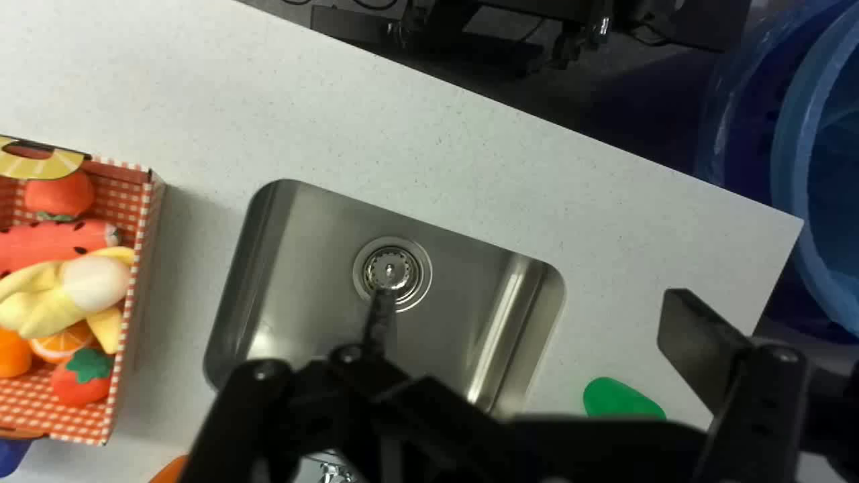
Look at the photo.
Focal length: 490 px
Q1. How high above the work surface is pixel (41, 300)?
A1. 89 mm.

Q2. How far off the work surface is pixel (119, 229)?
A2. 24 mm.

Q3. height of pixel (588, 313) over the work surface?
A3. 0 mm.

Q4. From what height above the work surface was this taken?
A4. 546 mm.

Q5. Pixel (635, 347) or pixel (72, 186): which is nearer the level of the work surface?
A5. Pixel (635, 347).

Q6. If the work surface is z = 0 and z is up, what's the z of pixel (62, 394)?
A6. 85 mm.

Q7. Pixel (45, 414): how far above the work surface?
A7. 78 mm.

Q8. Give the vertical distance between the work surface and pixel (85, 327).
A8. 54 mm.

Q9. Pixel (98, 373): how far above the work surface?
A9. 78 mm.

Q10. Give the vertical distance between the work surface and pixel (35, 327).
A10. 92 mm.

